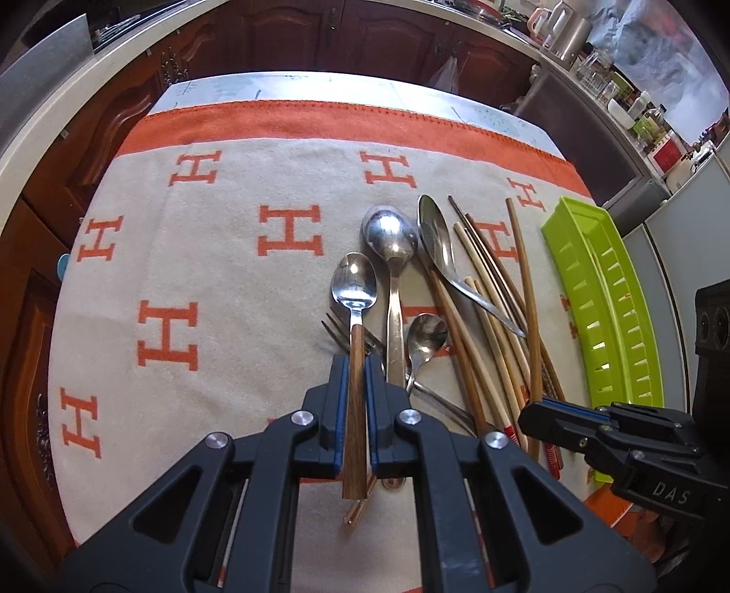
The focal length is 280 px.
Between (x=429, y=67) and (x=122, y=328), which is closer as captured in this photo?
(x=122, y=328)

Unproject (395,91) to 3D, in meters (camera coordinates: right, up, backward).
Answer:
(0.052, 0.271, -0.320)

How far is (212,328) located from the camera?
156mm

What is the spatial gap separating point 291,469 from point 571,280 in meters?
0.279

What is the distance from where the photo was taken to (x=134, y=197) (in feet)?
0.591

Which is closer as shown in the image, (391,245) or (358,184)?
(391,245)

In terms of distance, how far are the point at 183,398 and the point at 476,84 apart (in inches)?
46.54

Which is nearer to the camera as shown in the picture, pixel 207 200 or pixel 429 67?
pixel 207 200

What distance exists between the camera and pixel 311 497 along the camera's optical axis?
12.6 cm

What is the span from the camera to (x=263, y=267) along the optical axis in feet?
0.585

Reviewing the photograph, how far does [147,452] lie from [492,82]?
1.263 metres

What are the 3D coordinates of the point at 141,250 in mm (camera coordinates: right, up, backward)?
(-163, 27, -165)

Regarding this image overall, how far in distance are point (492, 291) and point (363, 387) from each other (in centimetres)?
13.7

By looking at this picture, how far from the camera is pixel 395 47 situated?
66.1 centimetres

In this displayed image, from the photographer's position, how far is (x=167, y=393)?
13.3 cm

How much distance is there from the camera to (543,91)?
0.660 m

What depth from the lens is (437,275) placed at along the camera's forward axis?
0.193 metres

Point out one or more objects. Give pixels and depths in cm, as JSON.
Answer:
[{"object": "wooden-handled spoon", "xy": [355, 292], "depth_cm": 17.1}]
